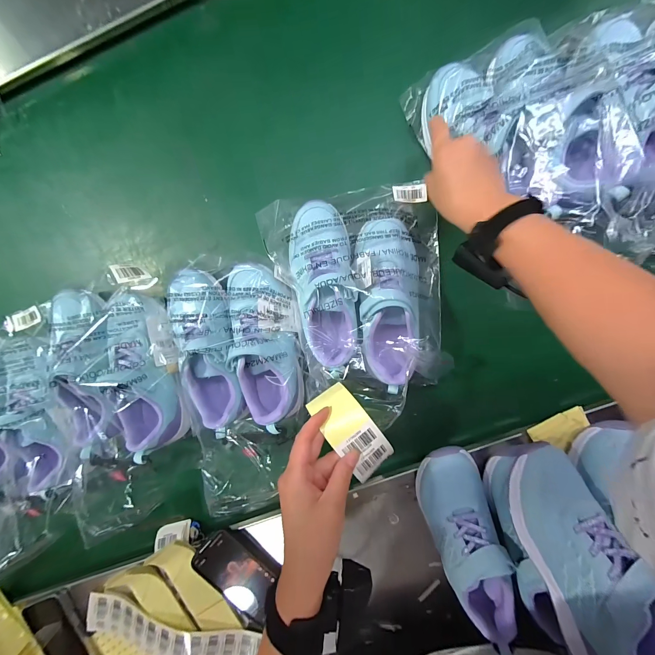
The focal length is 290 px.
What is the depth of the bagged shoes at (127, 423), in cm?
44.3
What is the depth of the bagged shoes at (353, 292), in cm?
38.7
